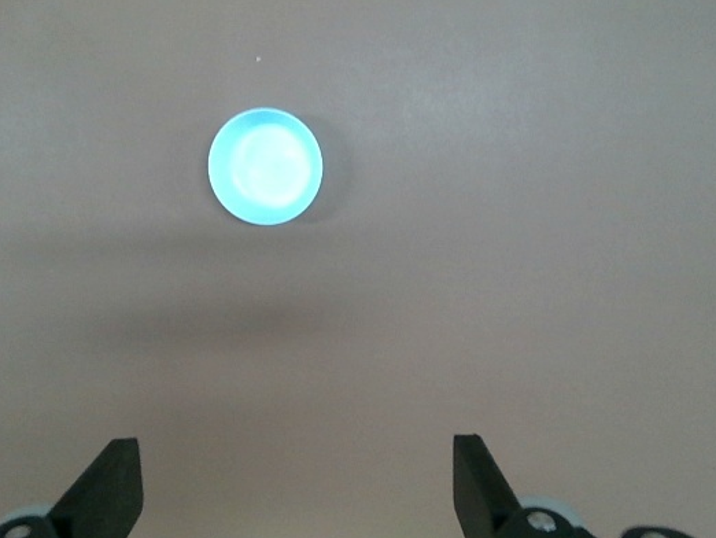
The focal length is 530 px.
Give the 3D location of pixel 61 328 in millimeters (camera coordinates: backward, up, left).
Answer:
(-626, -72, 360)

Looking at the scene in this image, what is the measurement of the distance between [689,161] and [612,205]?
0.306 feet

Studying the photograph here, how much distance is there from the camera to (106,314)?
0.623 meters

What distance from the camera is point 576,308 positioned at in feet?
2.055

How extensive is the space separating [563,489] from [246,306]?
0.450m

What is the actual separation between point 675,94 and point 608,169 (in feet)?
0.341

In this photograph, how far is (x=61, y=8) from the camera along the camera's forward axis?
0.553 m

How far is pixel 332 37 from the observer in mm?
564

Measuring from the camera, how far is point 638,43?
22.35 inches

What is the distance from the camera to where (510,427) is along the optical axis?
65.5 cm

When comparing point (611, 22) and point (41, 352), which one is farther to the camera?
point (41, 352)

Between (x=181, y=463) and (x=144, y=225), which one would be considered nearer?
(x=144, y=225)

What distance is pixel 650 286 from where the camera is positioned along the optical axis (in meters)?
0.622

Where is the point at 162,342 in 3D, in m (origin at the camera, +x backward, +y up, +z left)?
(-0.630, -0.088, 0.236)

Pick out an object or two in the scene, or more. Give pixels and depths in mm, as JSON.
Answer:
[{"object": "blue bowl", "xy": [264, 166], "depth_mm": 584}]

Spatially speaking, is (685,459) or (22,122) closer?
(22,122)

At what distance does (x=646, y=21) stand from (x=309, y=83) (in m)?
0.364

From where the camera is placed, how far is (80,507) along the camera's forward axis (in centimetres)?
11.3
